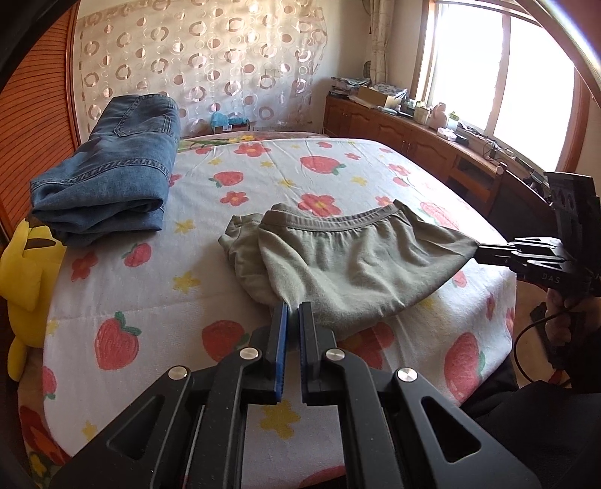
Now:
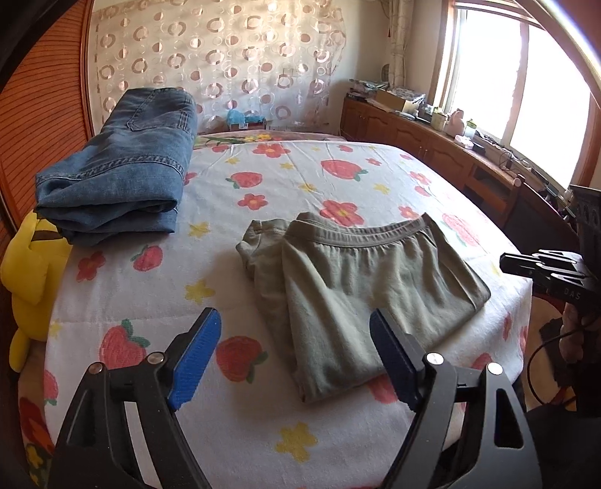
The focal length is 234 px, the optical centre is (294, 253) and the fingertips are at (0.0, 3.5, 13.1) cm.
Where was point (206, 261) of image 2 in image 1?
[191, 254]
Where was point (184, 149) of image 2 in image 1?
[168, 152]
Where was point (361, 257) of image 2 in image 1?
[335, 240]
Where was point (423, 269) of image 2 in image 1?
[398, 245]
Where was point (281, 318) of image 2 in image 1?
[262, 300]
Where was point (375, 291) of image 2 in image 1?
[350, 266]
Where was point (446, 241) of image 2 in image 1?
[419, 220]
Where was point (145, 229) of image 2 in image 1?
[134, 228]
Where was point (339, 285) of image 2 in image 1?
[314, 263]
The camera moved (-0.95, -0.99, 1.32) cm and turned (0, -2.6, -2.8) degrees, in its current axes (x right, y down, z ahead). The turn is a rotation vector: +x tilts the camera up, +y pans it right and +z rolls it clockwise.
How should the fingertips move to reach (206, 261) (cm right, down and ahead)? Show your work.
Same point in image 1: (191, 254)
Lens distortion: small
Without the rotation = (191, 254) rotated by (0, 2.6, 2.8) degrees = (204, 249)
Parallax in y = 249 - 261 = -12 px
Pixels from centre = 249 - 253 = -4 px
Depth = (focal length * move down - pixels from centre * move ahead) / parallax = (234 * (-0.99) - (-4) * 1.32) / (-12) = (-231.66 - (-5.28)) / (-12) = -226.38 / (-12) = 18.9 cm
Right of the camera ~ -7.5 cm
Down from the camera ~ 0.7 cm
Offset = (right, down, depth) - fingertips = (-7.5, 0.7, 18.9) - (0.0, 3.5, 13.1) = (-7.5, -2.8, 5.8) cm
Is that point where the fingertips would close? no
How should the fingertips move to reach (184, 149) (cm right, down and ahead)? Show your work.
Same point in image 1: (168, 152)
Lens distortion: too large to triangulate
Depth ~ 20.9 cm
Right of the camera ~ -11.7 cm
Down from the camera ~ -11.0 cm
Offset = (right, down, depth) - fingertips = (-11.7, -11.0, 20.9) - (0.0, 3.5, 13.1) = (-11.7, -14.5, 7.8) cm
Is that point where the fingertips would close? no
